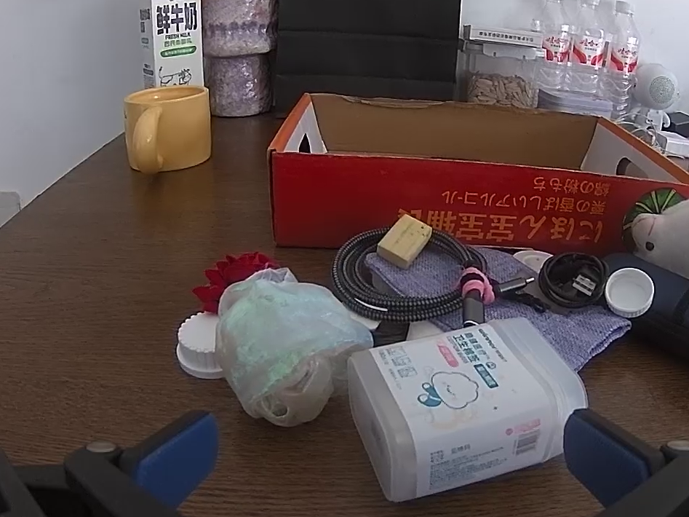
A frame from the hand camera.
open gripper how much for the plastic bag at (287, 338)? The width of the plastic bag at (287, 338) is 2.5 in.
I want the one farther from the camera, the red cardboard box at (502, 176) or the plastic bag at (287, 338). In terms of distance to the camera, between the red cardboard box at (502, 176) and the plastic bag at (287, 338) the larger belongs to the red cardboard box.
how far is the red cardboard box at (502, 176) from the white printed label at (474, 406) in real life The estimated distance from the red cardboard box at (502, 176) to the white printed label at (474, 406) is 8.2 in.
